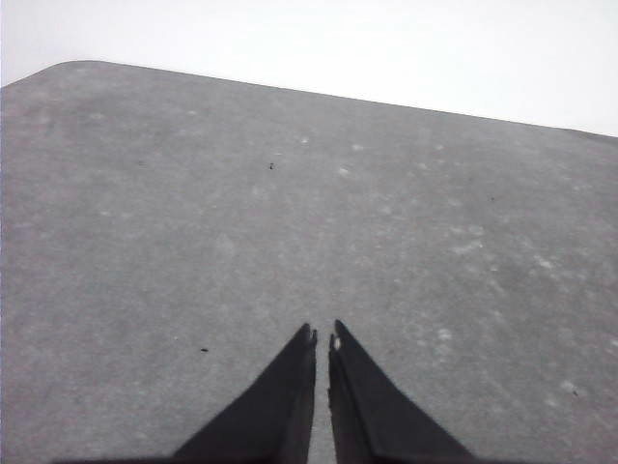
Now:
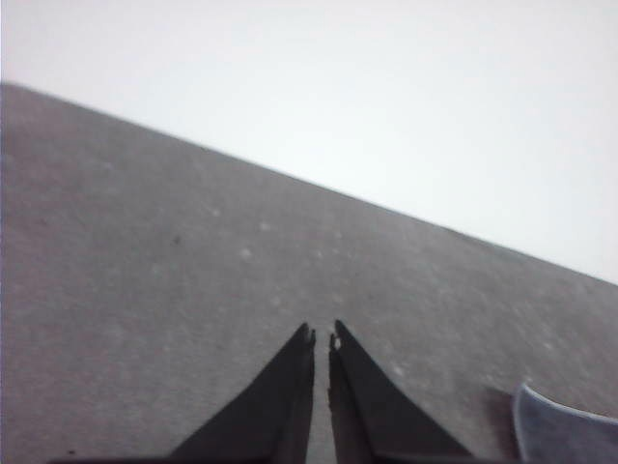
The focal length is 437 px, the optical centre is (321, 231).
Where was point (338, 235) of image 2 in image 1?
[440, 147]
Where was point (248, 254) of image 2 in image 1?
[346, 172]
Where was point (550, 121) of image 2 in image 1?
out of view
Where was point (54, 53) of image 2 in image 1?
[124, 20]
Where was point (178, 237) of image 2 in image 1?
[271, 163]
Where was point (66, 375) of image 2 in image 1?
[185, 285]
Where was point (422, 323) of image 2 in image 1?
[561, 218]
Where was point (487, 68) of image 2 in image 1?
out of view
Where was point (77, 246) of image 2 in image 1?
[176, 178]
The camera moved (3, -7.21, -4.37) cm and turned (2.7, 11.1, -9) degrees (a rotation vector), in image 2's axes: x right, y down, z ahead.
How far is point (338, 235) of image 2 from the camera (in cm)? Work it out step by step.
In image 1: (440, 147)
Lens distortion: small
Without the rotation = (440, 147) rotated by (-2.7, -11.1, 9) degrees = (362, 183)
Disparity in y = 183 − 235 = -52 px
Pixels from centre = 183 − 231 = -48 px
Depth = (focal length × move down − pixels from centre × move ahead) / disparity = (437 × (-7.21) − (-48) × (-4.37)) / (-52) = (-3150.77 − 209.76) / (-52) = -3360.53 / (-52) = 64.6 cm
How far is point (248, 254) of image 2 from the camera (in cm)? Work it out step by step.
In image 1: (346, 172)
Lens distortion: small
Without the rotation = (346, 172) rotated by (-2.7, -11.1, 9) degrees = (269, 191)
Disparity in y = 191 − 254 = -63 px
Pixels from centre = 191 − 231 = -40 px
Depth = (focal length × move down − pixels from centre × move ahead) / disparity = (437 × (-7.21) − (-40) × (-4.37)) / (-63) = (-3150.77 − 174.8) / (-63) = -3325.57 / (-63) = 52.8 cm
